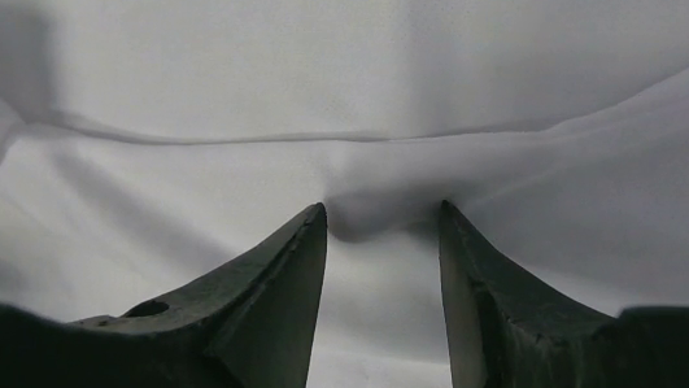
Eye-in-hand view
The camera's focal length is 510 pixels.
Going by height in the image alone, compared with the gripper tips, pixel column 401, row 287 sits lower.
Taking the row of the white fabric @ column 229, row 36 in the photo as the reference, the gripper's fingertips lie below it.
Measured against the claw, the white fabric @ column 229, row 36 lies left.
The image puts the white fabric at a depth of 15 centimetres.
